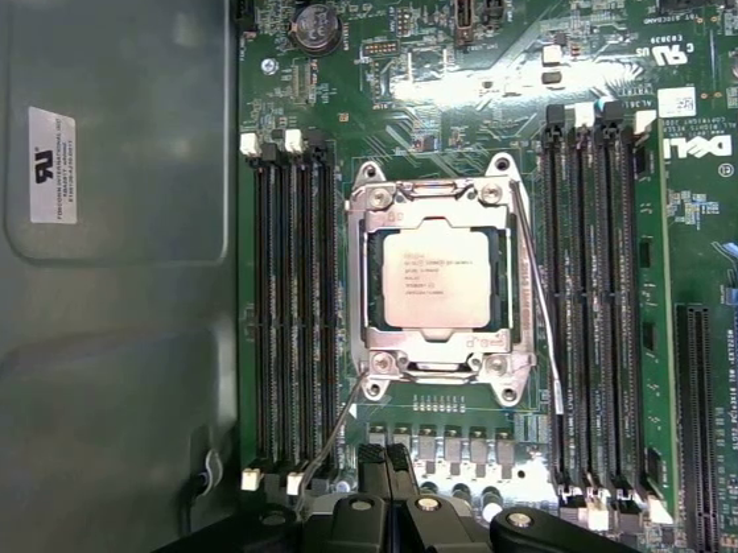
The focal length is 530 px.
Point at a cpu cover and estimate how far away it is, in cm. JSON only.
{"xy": [436, 192], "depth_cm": 21.6}
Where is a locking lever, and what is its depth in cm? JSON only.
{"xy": [329, 438], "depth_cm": 22.6}
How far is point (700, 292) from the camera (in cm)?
19.8
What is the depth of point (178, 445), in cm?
20.3
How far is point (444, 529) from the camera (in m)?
0.094
